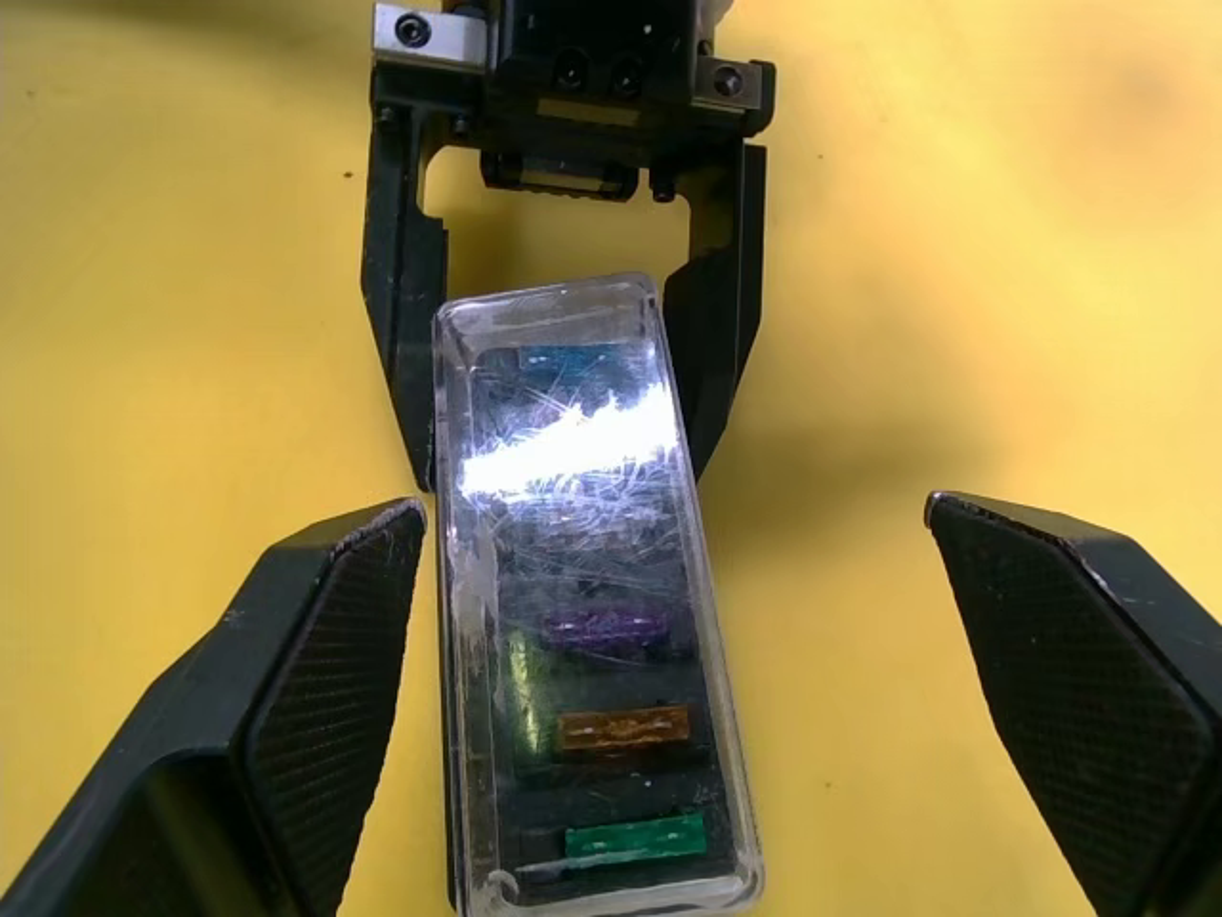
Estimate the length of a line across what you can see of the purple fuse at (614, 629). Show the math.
True size ≈ 1.9 cm
Edges: (543, 629), (669, 629)
Size in the image = 669 - 543 = 126 px
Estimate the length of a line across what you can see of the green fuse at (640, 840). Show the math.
True size ≈ 2.0 cm
Edges: (565, 850), (705, 833)
Size in the image = √((705 - 565)² + (850 - 833)²) = 141 px
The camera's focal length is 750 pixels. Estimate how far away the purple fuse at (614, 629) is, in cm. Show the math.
Distance from the camera = focal length × true size / size in the image = 750 × 1.9 / 126 = 11.3 cm
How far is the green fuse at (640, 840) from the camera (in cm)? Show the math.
Distance from the camera = focal length × true size / size in the image = 750 × 2.0 / 141 = 10.6 cm
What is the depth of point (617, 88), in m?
0.125
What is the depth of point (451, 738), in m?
0.106
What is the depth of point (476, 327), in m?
0.132
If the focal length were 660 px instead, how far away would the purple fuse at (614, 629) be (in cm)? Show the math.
Distance from the camera = focal length × true size / size in the image = 660 × 1.9 / 126 = 10.0 cm
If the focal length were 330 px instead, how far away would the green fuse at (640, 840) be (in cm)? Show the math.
Distance from the camera = focal length × true size / size in the image = 330 × 2.0 / 141 = 4.7 cm
